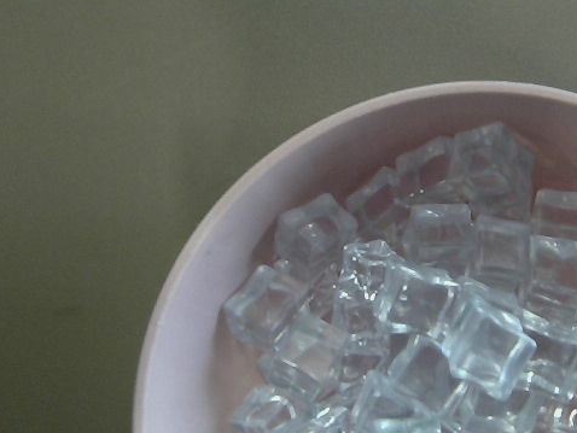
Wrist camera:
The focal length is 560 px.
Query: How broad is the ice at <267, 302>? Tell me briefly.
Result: Something like 0.029 metres.
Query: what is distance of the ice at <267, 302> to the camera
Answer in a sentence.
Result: The camera is 0.208 metres from the ice at <267, 302>.
